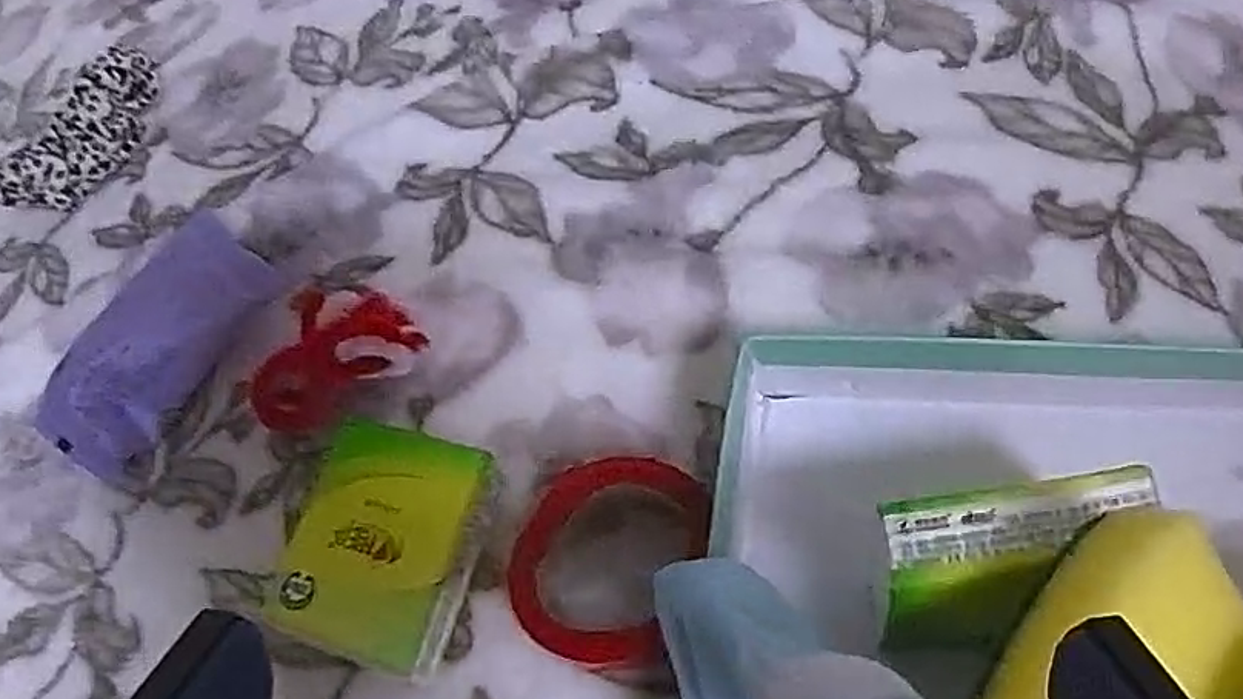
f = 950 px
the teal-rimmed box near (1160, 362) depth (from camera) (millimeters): 228
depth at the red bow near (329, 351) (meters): 0.27
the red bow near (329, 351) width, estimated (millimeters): 30
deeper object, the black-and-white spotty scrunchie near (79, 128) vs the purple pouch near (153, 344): black-and-white spotty scrunchie
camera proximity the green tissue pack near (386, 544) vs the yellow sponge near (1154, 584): yellow sponge
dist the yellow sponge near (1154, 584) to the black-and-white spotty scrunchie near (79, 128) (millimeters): 407
